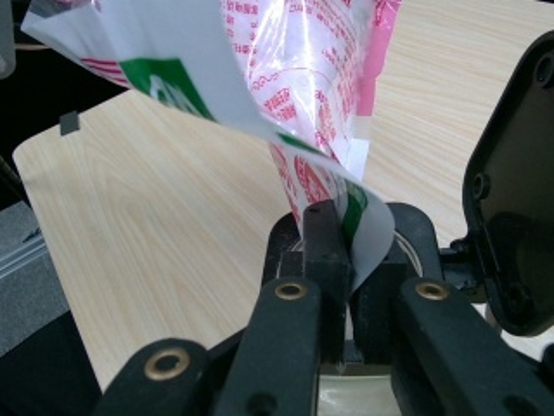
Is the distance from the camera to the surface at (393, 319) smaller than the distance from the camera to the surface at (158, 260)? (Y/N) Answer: Y
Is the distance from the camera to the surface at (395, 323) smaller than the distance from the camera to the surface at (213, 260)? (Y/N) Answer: Y
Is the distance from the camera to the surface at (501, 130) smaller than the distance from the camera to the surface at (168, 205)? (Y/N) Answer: Y
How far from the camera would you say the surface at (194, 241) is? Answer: around 29.5 cm
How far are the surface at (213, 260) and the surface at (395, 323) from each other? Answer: around 21.5 cm
